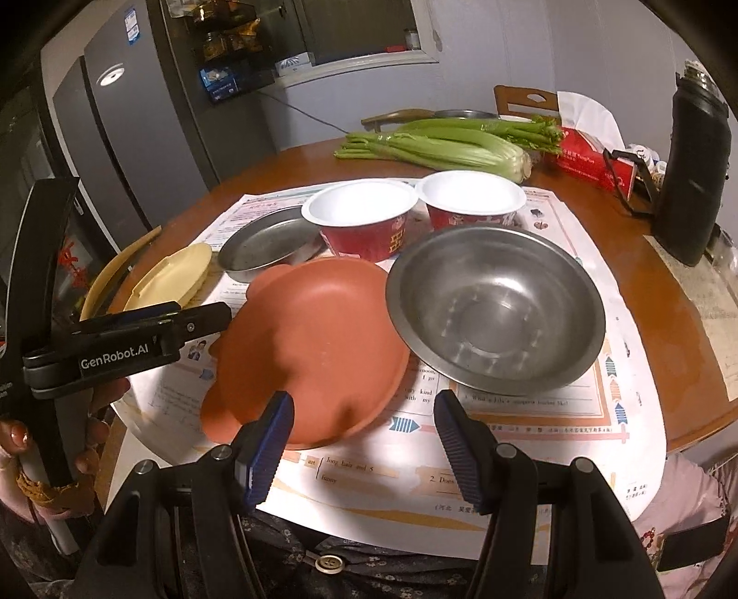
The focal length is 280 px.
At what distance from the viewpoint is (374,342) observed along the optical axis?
0.191 metres

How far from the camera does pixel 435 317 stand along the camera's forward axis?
20.4cm

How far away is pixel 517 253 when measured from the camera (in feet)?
0.647

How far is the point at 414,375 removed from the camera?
179 mm

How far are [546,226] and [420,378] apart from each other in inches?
9.42

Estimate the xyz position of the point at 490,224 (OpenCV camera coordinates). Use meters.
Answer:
(0.099, -0.078, 0.202)

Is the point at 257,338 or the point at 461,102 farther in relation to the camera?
the point at 461,102

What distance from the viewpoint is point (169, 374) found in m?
0.214

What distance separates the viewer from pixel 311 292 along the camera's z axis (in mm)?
231

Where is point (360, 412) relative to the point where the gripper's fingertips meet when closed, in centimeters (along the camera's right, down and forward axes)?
(-0.4, 1.6, 2.8)

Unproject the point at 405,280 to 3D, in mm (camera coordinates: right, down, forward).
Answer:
(26, -27, 184)

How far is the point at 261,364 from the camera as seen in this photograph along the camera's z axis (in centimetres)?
19.5

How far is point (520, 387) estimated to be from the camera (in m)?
0.119

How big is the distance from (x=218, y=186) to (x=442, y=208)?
66.6 cm

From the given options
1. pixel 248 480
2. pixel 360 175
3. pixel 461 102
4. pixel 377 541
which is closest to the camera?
pixel 248 480

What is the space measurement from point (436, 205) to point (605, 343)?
7.11 inches

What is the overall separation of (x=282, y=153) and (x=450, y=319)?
0.788 m

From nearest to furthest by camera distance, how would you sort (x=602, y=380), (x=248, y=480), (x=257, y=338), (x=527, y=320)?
1. (x=248, y=480)
2. (x=602, y=380)
3. (x=527, y=320)
4. (x=257, y=338)

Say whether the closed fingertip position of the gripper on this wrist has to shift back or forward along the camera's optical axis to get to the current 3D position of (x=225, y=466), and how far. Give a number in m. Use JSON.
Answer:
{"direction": "back", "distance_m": 0.060}

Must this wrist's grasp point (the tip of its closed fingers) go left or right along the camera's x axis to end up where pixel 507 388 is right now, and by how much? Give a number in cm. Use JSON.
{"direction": "right", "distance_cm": 6.6}

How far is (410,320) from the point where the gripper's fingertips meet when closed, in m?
0.057

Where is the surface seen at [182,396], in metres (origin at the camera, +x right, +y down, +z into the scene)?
(-0.155, 0.063, 0.196)

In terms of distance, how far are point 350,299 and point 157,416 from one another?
200 mm

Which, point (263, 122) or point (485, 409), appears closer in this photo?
point (485, 409)

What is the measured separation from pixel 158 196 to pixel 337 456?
1301 mm

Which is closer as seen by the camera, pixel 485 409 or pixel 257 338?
pixel 485 409

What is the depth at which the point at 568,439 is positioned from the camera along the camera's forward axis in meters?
0.125
